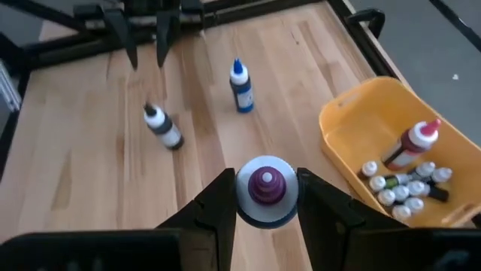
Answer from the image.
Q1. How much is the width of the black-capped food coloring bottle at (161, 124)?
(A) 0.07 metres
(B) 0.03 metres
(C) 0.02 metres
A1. B

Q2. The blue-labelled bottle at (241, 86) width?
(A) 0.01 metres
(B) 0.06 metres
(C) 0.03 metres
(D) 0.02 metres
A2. C

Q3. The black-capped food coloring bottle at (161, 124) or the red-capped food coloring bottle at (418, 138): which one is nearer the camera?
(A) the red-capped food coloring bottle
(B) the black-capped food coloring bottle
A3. A

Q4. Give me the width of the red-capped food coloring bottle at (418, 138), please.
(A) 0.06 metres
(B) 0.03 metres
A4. B

